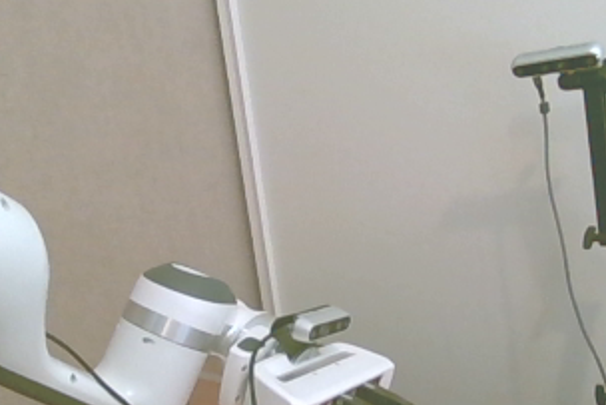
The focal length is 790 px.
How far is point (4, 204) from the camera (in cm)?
60.3
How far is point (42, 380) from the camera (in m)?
0.67
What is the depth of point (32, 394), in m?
0.67
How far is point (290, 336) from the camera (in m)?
0.81
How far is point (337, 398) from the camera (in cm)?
76.5
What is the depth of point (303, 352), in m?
0.81
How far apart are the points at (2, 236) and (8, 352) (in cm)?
10.1
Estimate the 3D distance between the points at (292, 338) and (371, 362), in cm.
9.8
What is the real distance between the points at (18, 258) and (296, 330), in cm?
30.7
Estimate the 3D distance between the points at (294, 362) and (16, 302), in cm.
28.8
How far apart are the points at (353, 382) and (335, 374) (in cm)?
2.0
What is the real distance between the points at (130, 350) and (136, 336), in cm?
1.4
